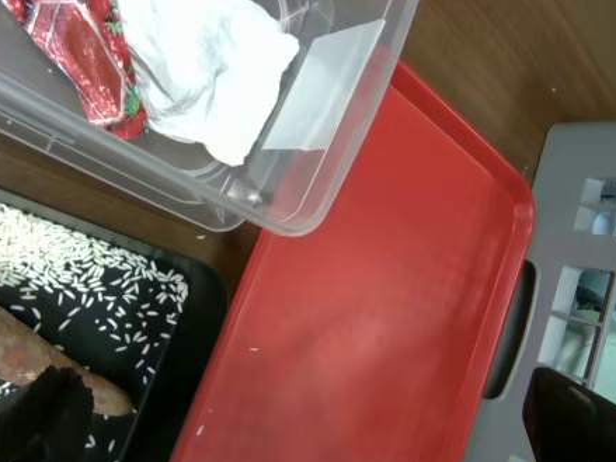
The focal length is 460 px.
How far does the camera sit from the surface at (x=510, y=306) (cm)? Around 46.2 cm
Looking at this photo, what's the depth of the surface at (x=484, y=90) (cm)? Around 44.0 cm
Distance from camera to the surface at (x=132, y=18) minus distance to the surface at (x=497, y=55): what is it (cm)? Around -21.3 cm
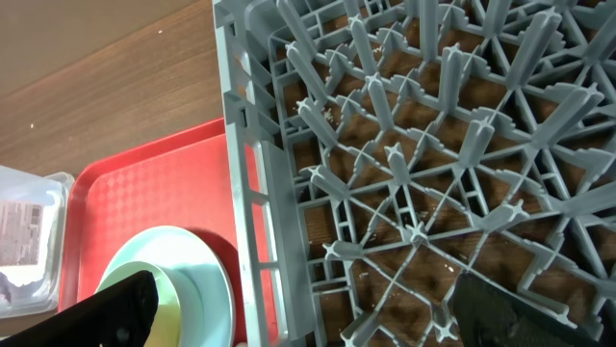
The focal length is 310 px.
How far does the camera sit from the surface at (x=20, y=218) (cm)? Around 37.9 cm
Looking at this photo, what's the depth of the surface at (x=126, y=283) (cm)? Around 8.1 cm
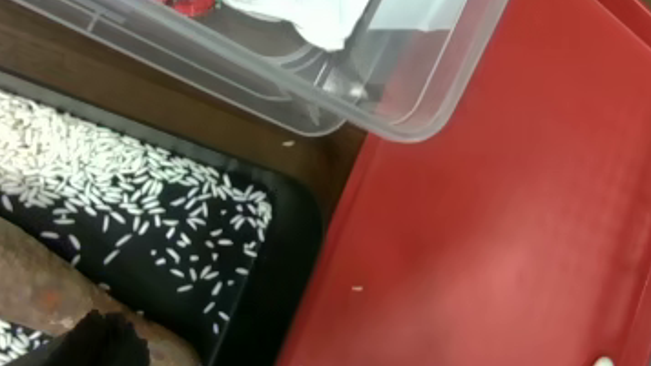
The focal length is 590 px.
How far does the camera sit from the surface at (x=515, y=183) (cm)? Around 35.8 cm
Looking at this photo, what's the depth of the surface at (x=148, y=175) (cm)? Around 26.9 cm
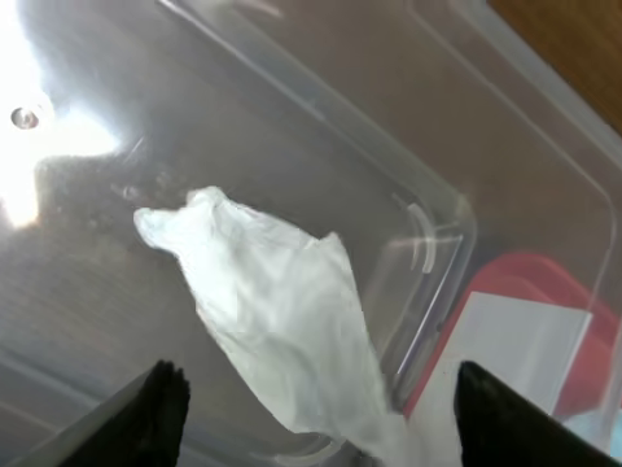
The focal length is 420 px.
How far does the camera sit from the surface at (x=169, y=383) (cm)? Around 8.6 cm
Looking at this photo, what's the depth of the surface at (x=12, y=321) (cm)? Around 17.0 cm
